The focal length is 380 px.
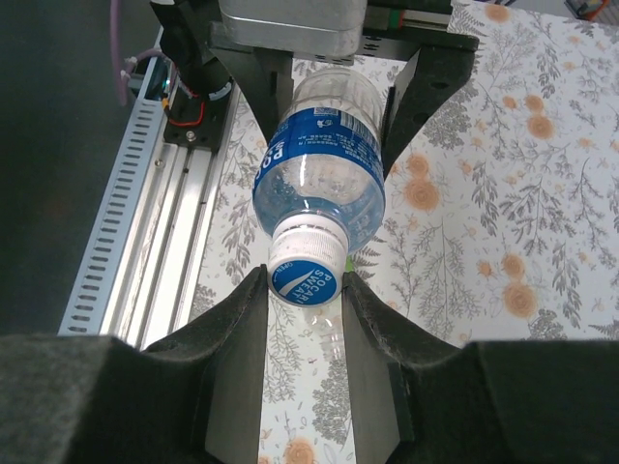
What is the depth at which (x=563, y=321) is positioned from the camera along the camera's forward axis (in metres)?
0.452

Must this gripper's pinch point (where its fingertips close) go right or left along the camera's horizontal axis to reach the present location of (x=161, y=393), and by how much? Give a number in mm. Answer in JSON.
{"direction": "left", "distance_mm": 18}

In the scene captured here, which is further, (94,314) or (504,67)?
(504,67)

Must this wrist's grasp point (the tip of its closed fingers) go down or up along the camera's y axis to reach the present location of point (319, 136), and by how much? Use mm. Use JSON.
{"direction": "up", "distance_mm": 61}

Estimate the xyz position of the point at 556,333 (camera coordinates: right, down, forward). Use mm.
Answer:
(290, 122, 445)

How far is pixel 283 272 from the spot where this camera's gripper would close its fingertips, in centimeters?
1.4

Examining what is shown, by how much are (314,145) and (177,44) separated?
1.025 ft

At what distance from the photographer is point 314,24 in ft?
0.342

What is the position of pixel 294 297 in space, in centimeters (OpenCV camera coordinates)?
(-0.6, 2.5, 14.5)

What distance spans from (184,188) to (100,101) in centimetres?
16.6

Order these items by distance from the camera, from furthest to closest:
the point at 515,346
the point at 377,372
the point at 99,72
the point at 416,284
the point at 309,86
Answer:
the point at 99,72 > the point at 416,284 > the point at 309,86 > the point at 377,372 > the point at 515,346

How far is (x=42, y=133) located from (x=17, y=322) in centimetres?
22.9

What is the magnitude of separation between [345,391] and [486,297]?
201 millimetres

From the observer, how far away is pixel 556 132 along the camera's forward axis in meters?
0.544

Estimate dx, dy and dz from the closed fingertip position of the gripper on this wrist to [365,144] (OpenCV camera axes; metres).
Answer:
(0.027, -0.059, 0.028)

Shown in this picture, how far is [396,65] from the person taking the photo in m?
0.556

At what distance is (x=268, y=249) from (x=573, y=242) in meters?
0.392

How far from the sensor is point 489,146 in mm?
525

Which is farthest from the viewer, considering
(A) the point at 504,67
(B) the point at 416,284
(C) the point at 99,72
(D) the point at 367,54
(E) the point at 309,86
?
(A) the point at 504,67

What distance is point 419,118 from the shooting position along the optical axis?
190 mm

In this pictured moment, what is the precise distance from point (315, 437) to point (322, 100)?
1.106 ft

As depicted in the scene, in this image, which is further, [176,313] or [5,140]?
[5,140]

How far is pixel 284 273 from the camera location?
0.139 meters

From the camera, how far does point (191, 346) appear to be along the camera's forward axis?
0.248ft

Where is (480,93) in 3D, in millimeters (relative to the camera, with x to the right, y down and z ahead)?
(248, -202, 555)

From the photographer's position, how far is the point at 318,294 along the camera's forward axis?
143 millimetres
